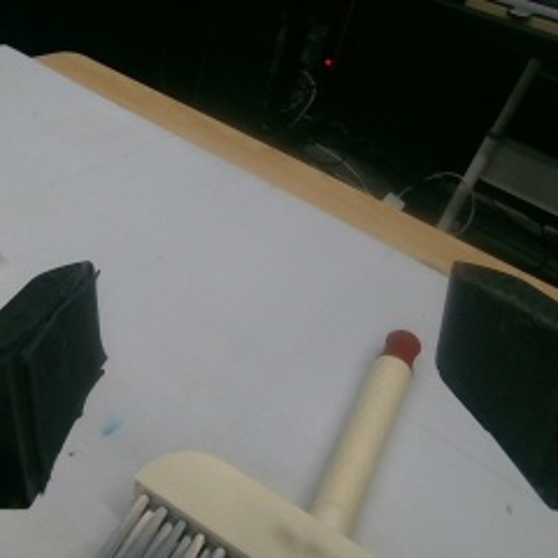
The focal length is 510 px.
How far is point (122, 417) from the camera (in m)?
0.261
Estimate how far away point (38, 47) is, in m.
1.299
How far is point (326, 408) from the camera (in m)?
0.287
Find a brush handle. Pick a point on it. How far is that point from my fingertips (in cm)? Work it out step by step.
Where the fingertips would meet: pixel (269, 308), depth ≈ 11.2 cm
Brush handle: pixel (347, 477), depth ≈ 23.9 cm
Forward = object depth − fingertip depth = 23.9 − 11.2 = 12.7 cm
Right of the fingertips ≈ 4.7 cm
Down from the fingertips ≈ 8.8 cm
Straight-line distance = √(forward² + right² + down²) = √(12.7² + 4.7² + 8.8²) = 16.1 cm
